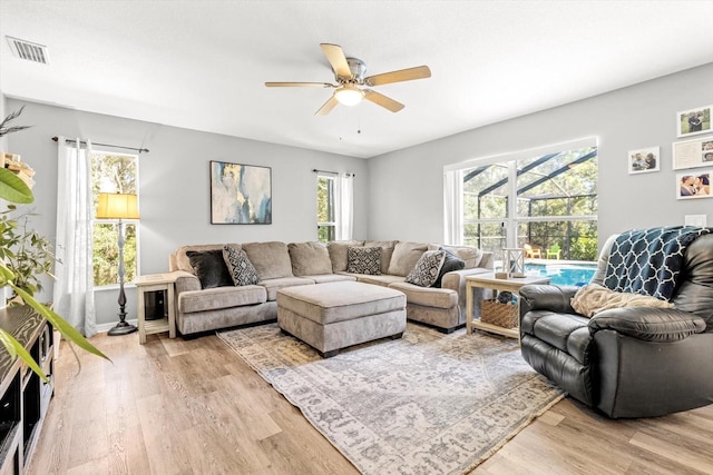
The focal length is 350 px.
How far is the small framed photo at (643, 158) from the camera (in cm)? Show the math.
Edge pixels: (627, 160), (659, 160)
True size ~ 28.1 cm
Size in the image = 659 - 627 = 32 px
Depth = focal length * true size / size in the image = 350 * 28.1 / 32 = 307.3 cm
